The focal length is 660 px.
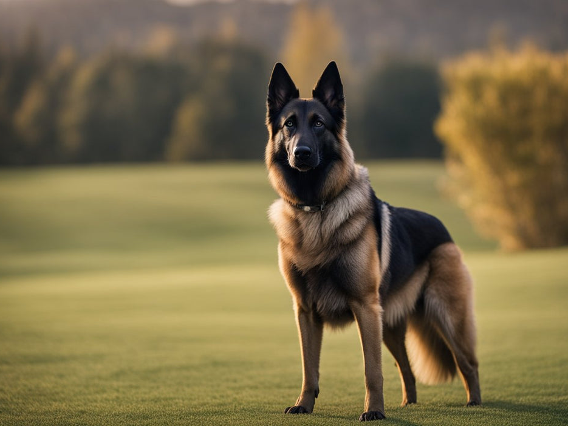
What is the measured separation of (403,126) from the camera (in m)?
48.6

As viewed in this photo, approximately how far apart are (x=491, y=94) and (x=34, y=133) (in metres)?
35.0

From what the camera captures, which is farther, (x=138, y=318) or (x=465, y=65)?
(x=465, y=65)

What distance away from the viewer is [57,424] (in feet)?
13.0

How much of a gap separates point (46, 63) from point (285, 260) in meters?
50.8

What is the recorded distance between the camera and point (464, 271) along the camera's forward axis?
504 centimetres

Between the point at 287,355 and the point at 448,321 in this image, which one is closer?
the point at 448,321

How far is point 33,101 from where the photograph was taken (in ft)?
151

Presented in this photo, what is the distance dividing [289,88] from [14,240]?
2128 centimetres

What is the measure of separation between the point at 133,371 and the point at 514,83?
53.7ft

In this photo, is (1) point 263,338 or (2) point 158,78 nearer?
(1) point 263,338

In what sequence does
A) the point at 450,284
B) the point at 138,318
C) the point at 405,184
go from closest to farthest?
the point at 450,284
the point at 138,318
the point at 405,184

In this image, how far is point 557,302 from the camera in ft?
32.6

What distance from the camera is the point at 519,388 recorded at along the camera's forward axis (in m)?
5.09

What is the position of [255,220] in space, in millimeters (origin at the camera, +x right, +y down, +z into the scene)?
(-1157, 295, 26681)

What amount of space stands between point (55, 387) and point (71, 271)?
46.5 feet

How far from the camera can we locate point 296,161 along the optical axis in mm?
4164

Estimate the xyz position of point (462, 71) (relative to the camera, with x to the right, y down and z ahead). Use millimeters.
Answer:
(5387, -4269, 19807)

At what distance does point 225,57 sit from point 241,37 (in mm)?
3654

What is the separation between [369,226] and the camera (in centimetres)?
434

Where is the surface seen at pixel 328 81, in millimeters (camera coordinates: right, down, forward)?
(302, -898, 4478)

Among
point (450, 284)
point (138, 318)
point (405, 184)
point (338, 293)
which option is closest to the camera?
point (338, 293)

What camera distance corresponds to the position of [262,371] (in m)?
6.08
